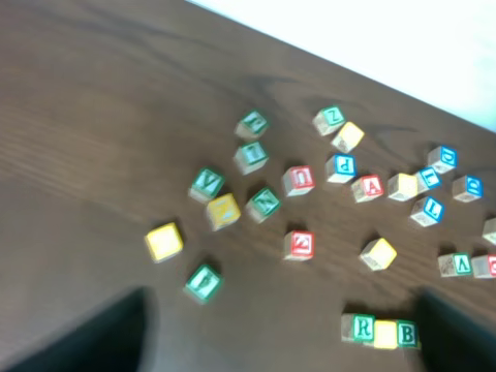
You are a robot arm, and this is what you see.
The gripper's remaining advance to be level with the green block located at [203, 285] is eight inches.
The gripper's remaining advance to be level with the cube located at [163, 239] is nine inches.
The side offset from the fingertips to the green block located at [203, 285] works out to three inches left.
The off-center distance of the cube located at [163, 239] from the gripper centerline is five inches left.
